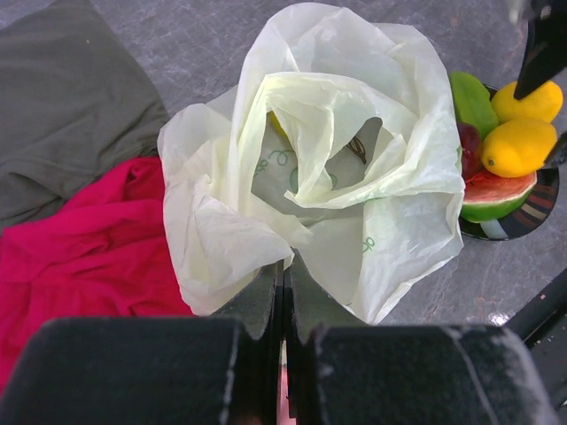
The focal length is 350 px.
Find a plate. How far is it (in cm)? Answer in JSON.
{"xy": [536, 208], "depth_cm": 42.8}
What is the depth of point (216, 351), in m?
0.033
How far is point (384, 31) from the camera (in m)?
0.334
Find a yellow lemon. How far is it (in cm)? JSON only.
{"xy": [516, 148], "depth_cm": 37.2}
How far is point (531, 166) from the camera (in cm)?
37.6
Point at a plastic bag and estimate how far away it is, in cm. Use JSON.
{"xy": [394, 245], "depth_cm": 28.3}
